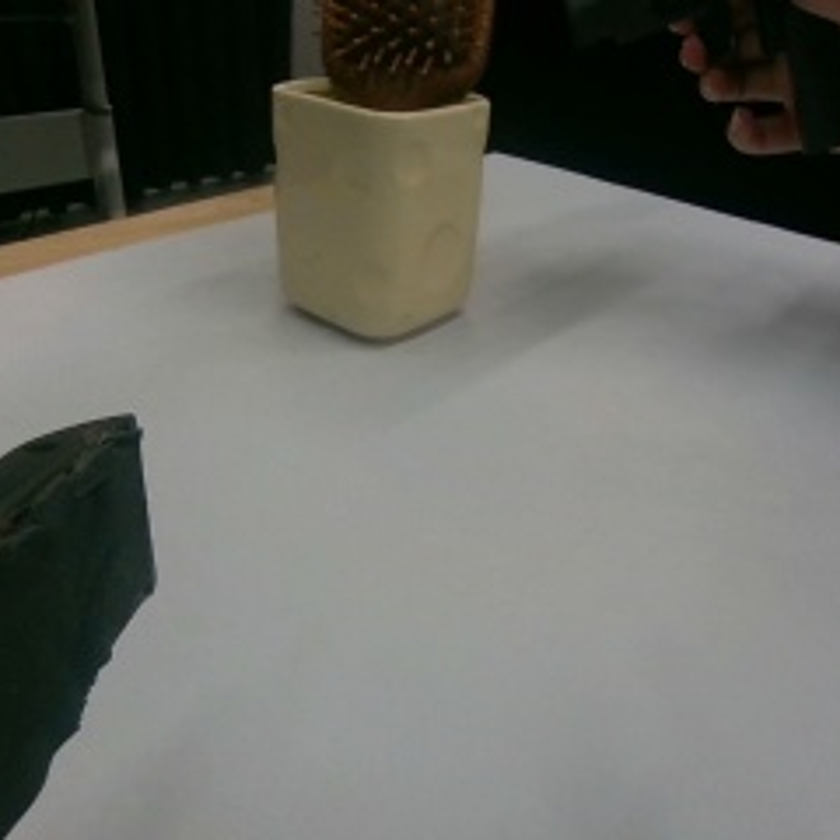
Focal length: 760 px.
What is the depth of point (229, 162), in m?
2.43
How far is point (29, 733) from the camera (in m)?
0.07
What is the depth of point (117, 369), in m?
0.34
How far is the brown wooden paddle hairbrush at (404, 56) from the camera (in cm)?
34.5
